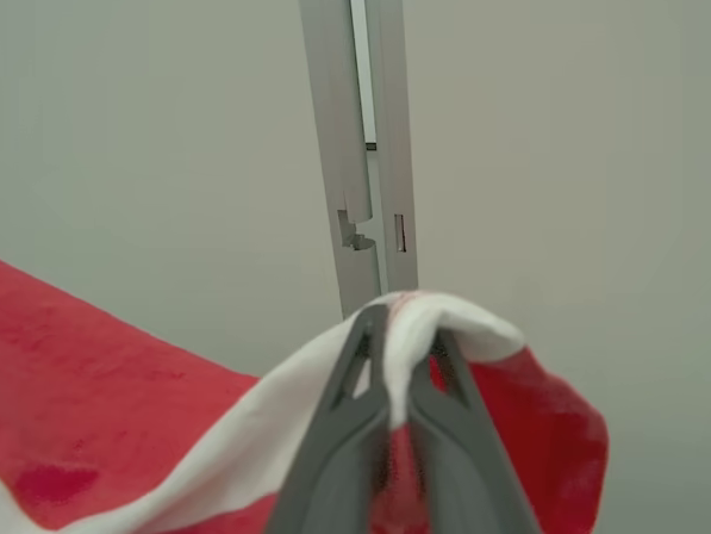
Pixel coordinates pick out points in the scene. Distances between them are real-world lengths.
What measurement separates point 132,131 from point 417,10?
291mm

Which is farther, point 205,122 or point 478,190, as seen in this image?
point 205,122

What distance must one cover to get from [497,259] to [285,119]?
212 mm

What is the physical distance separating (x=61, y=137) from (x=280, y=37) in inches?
10.38

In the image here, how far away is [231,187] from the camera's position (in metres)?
0.55

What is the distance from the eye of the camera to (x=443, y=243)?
493 millimetres

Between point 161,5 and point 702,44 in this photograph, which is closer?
point 702,44

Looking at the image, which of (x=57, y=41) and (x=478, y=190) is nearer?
(x=478, y=190)

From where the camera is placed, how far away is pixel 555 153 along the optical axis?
1.417 ft

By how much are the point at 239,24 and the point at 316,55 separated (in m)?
0.07

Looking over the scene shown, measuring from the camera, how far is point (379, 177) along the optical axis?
490 mm

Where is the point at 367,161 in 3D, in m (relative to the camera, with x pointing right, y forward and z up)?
(0.011, 0.490, 0.087)

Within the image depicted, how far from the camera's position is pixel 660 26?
14.87 inches

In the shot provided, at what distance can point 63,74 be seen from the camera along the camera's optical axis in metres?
0.56

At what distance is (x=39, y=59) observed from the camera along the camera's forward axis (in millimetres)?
563

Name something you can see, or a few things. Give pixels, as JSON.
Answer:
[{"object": "garment", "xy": [32, 384]}]

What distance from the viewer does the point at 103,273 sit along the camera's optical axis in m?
0.65

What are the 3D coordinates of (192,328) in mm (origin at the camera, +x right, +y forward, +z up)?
(-171, 631, -65)
